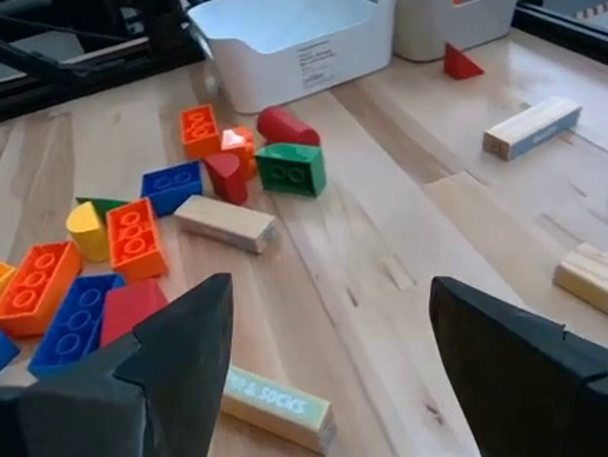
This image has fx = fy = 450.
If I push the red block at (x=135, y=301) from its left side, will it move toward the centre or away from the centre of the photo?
Toward the centre.
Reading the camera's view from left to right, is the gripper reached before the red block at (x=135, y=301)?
No.
